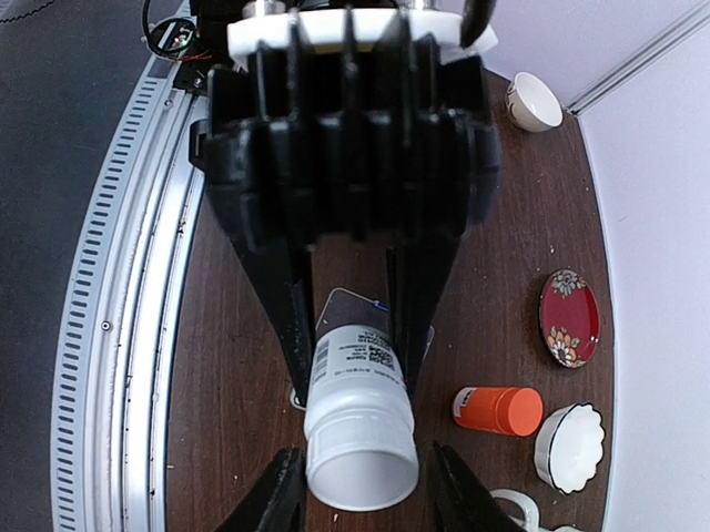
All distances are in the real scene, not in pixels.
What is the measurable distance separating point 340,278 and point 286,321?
1.005 feet

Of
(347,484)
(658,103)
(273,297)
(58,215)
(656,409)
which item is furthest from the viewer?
(658,103)

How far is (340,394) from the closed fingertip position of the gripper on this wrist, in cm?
2.1

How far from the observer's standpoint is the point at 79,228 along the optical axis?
1.075ft

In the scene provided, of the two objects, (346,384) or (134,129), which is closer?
(346,384)

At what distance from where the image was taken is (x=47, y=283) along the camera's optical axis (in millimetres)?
301

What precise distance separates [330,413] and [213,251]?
0.33 m

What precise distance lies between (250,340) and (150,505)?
0.21 m

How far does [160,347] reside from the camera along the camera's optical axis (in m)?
0.34

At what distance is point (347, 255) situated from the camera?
1.428ft

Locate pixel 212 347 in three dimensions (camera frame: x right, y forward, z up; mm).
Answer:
(-150, 356, -86)

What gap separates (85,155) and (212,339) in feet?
0.87

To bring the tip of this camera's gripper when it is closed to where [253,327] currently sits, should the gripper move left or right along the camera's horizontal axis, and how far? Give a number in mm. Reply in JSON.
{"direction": "left", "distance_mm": 113}

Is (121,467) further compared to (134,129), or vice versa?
(134,129)

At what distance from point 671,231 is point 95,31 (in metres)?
1.00

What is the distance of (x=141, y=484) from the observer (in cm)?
28.9

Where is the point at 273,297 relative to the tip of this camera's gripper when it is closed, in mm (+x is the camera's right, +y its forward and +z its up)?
(-29, 24, 44)

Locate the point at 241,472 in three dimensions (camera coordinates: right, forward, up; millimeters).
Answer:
(-122, 330, -214)

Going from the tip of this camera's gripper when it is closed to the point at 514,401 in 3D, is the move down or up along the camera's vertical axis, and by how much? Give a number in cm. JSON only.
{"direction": "down", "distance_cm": 8.5}

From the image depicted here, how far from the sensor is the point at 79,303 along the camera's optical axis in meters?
0.31

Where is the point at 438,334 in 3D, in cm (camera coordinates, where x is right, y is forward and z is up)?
(9.6, 45.1, -8.7)

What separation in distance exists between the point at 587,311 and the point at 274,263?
60.4cm

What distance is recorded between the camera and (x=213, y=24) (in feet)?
1.25

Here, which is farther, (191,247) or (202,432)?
(191,247)

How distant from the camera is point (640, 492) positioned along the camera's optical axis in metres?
0.46

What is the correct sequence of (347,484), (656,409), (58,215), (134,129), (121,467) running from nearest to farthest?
(347,484) → (121,467) → (58,215) → (134,129) → (656,409)

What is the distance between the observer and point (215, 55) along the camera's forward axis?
423 mm
